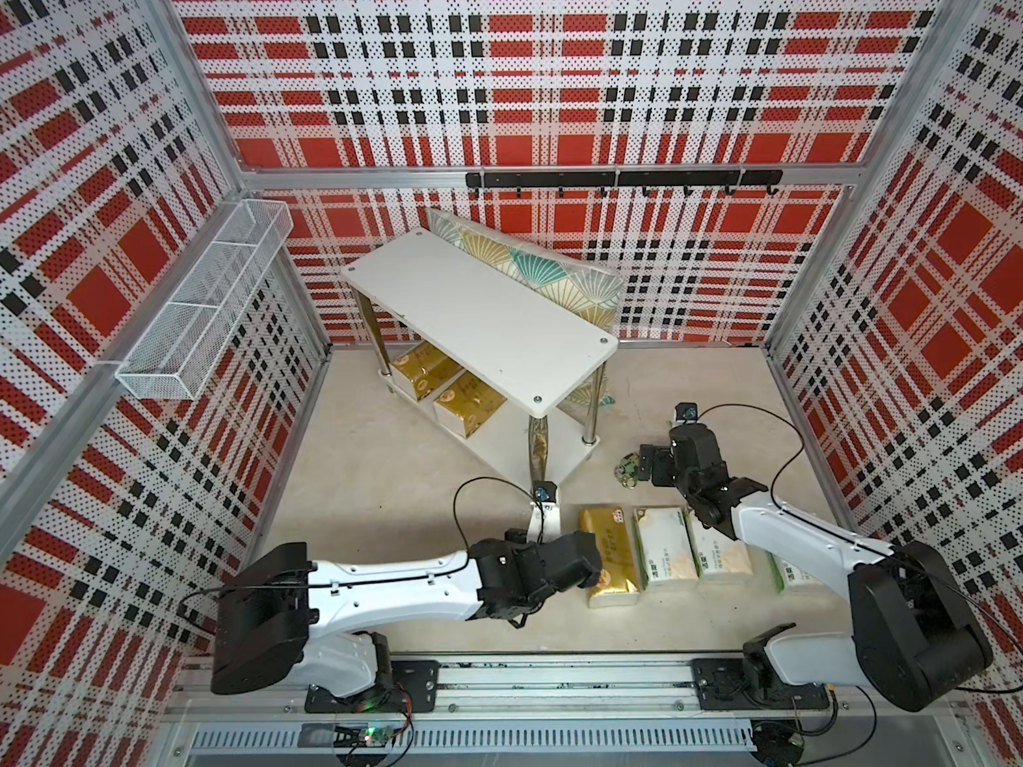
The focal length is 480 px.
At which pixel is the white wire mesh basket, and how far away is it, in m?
(172, 358), 0.698 m
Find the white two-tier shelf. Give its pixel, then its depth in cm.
(505, 373), 71.7 cm
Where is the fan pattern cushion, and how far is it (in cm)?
(596, 298), 81.1 cm
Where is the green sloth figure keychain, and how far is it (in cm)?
(627, 472), 98.1 cm
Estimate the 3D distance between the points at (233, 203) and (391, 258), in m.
0.308
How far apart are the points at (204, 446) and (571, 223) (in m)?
0.826
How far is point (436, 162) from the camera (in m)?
0.911
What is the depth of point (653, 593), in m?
0.842
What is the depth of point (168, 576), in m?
0.744
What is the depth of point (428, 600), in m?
0.487
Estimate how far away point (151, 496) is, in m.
0.714
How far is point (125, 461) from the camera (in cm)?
66.8
